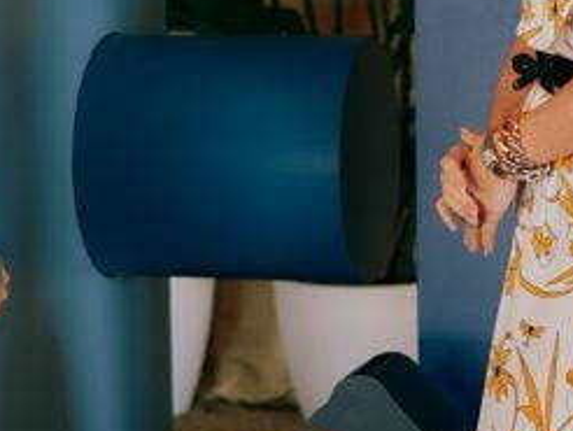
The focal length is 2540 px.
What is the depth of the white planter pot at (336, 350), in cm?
480.5
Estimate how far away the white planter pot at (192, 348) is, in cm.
510.5
